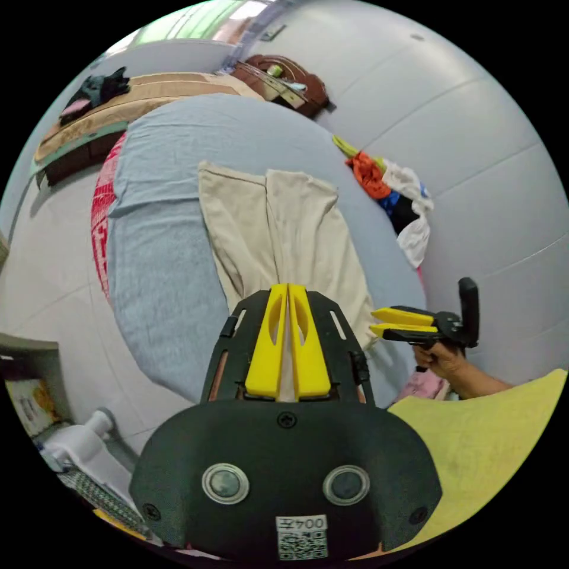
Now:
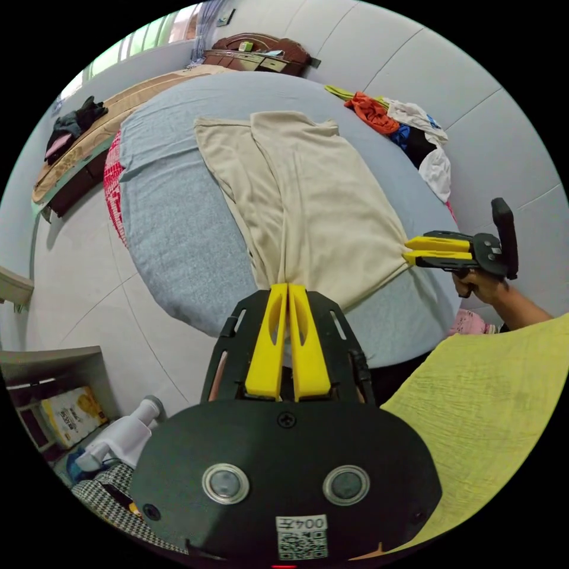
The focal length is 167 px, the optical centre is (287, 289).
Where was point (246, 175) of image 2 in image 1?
[240, 254]
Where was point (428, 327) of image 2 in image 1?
[379, 393]
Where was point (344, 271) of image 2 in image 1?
hidden
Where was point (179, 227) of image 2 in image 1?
[167, 300]
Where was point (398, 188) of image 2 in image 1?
[376, 261]
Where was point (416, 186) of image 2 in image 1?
[393, 256]
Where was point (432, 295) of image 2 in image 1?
[387, 364]
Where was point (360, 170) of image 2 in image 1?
[345, 249]
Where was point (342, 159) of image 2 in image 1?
[333, 236]
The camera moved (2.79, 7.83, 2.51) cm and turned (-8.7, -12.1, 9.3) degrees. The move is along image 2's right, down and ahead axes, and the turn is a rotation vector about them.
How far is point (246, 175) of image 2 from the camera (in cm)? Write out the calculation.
Match in image 1: (240, 254)
Lens distortion: too large to triangulate
Depth ≈ 18.4 cm
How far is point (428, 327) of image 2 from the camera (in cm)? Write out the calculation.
Match in image 1: (379, 393)
Lens distortion: too large to triangulate
Depth ≈ 26.6 cm
